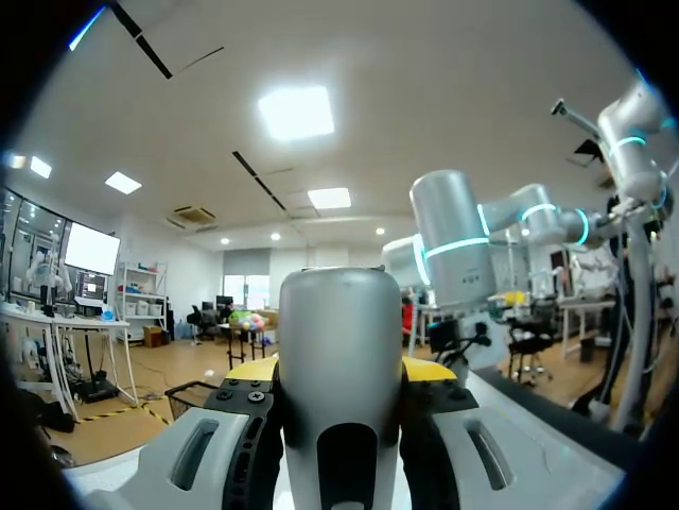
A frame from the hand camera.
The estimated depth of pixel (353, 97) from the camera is 157.3 cm.
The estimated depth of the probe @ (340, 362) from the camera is 7.4 cm.
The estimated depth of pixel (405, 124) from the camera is 190.3 cm.
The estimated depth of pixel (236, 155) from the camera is 216.5 cm.
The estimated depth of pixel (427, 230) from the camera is 29.5 cm.
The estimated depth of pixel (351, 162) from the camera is 255.6 cm.
